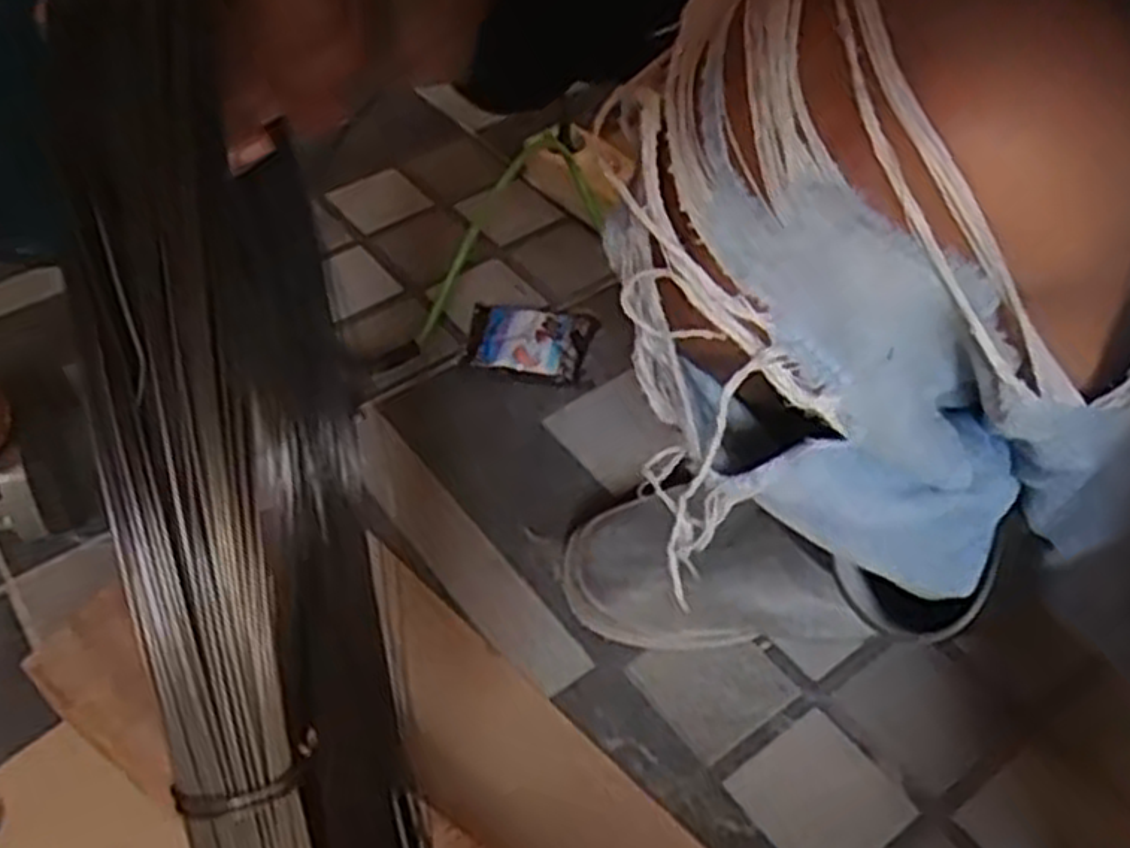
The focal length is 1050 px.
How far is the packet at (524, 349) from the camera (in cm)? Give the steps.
Endpoints: (469, 330), (588, 351)
Actual size ≈ 8.7 cm
Size in pixels = √((588 − 469)² + (351 − 330)²) = 121 px
Distance = focal length × actual size ÷ size in pixels = 1050 × 8.7 ÷ 121 = 75.5 cm
